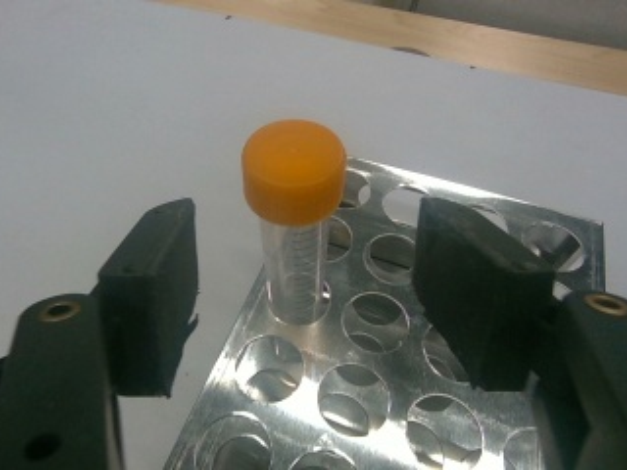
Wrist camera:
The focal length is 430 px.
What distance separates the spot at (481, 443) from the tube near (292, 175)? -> The real-world distance between the spot at (481, 443) and the tube near (292, 175) is approximately 8.3 cm.
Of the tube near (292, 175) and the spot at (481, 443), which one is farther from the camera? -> Of the spot at (481, 443) and the tube near (292, 175), the one with the larger depth is the spot at (481, 443).
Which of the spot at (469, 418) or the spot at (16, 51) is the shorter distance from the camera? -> Checking the spot at (469, 418) against the spot at (16, 51), the one with less depth is the spot at (469, 418).
